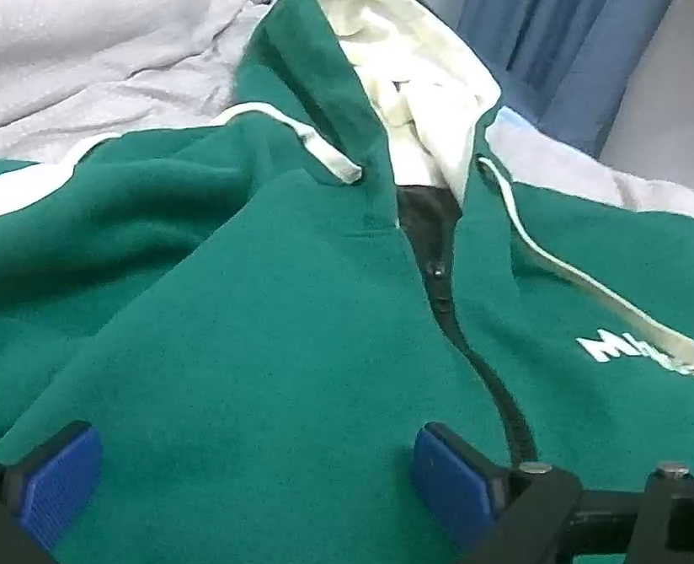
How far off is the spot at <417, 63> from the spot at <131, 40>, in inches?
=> about 10.1 inches
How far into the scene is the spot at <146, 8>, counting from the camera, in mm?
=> about 500 millimetres
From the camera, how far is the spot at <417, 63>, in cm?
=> about 55.2 centimetres
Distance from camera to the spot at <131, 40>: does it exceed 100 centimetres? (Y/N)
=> N
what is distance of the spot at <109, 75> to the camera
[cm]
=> about 46.7 centimetres
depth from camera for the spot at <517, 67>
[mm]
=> about 1963 millimetres
